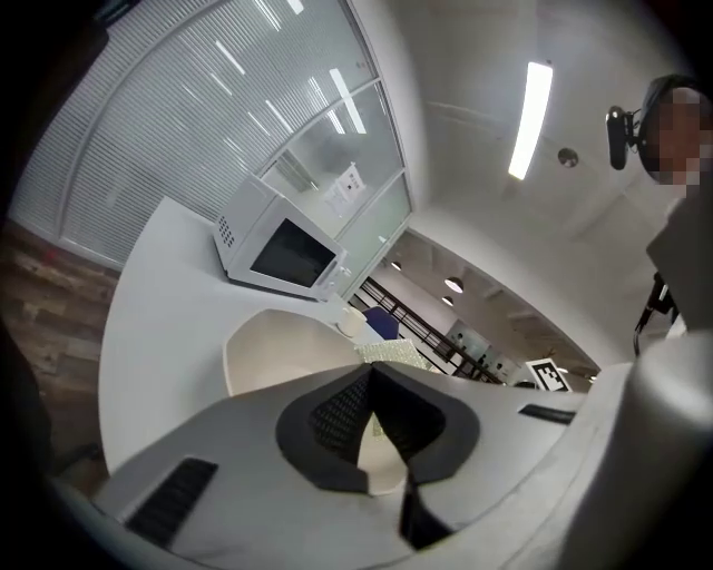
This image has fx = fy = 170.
Question: Depth reading at the surface at (328, 293)? (Unit: cm)
Answer: About 75.1 centimeters from the camera.

Question: What's the distance between the surface at (350, 227) and the surface at (387, 164)? (Unit: cm)
Answer: 86.9 centimeters

Question: At what distance from the camera does the surface at (422, 127) appear? (Unit: cm)
Answer: It's roughly 161.0 centimeters from the lens.

Question: Give me the depth of the surface at (387, 164). (Unit: cm)
Answer: 171.1 centimeters from the camera.

Question: Tell me how far into the scene the surface at (244, 141) sits, measured from the camera. (Unit: cm)
Answer: Looks like 74.3 centimeters.

Question: Depth comparison between the surface at (350, 227) and the surface at (319, 140): which is farther?
Answer: The surface at (350, 227) is further away.

